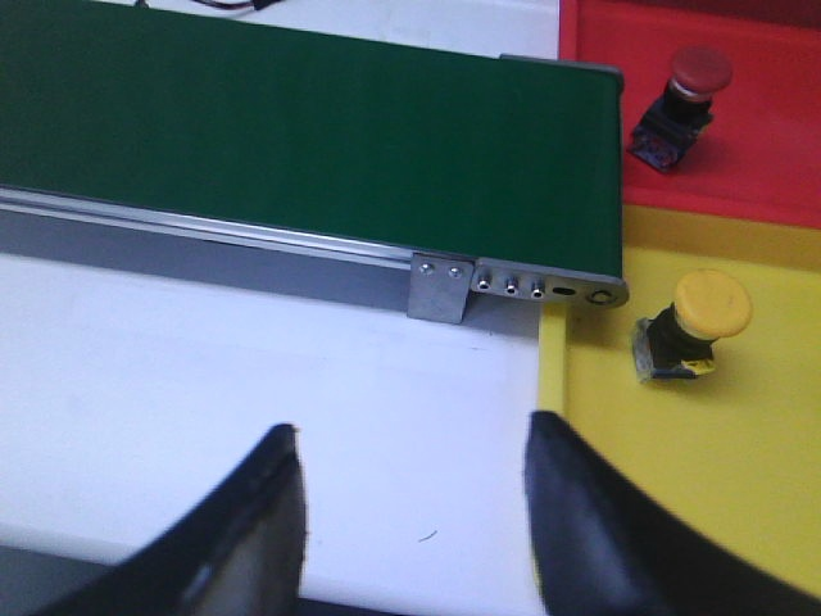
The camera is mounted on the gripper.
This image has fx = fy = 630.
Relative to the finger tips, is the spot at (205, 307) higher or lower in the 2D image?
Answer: higher
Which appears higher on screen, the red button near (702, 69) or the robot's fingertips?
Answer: the red button near (702, 69)
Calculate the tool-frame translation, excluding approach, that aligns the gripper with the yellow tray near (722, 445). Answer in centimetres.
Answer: right: 17.1 cm, then down: 13.2 cm
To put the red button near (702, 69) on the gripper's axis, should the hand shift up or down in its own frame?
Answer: up
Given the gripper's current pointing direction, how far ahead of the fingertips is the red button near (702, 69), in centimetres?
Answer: 31.6 cm
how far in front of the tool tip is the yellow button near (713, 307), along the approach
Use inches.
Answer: 7.6 in
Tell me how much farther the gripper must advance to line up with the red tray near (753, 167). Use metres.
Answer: 0.359 m
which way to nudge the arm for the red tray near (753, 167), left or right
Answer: right
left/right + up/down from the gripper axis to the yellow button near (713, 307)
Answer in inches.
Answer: right: 5.8 in, then down: 1.8 in
